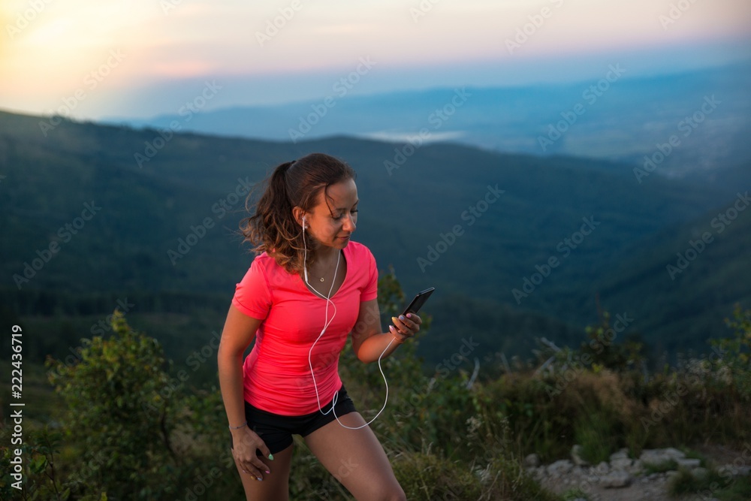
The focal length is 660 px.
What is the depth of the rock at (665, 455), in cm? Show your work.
Endpoints: (639, 458), (685, 454)
True size ≈ 29.0 cm
Apparent size = √((685 - 639)² + (458 - 454)²) = 46 px
Distance from the camera = focal length · true size / apparent size = 660 · 29.0 / 46 = 416.1 cm
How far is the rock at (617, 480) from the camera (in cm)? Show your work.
Endpoints: (599, 480), (631, 479)
True size ≈ 19.2 cm
Apparent size = √((631 - 599)² + (480 - 479)²) = 32 px
Distance from the camera = focal length · true size / apparent size = 660 · 19.2 / 32 = 396.0 cm
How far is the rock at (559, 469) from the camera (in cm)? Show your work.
Endpoints: (547, 473), (572, 463)
True size ≈ 17.3 cm
Apparent size = √((572 - 547)² + (473 - 463)²) = 27 px
Distance from the camera = focal length · true size / apparent size = 660 · 17.3 / 27 = 422.9 cm
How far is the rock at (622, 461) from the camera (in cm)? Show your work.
Endpoints: (609, 461), (632, 461)
True size ≈ 14.2 cm
Apparent size = 632 - 609 = 23 px
Distance from the camera = focal length · true size / apparent size = 660 · 14.2 / 23 = 407.5 cm
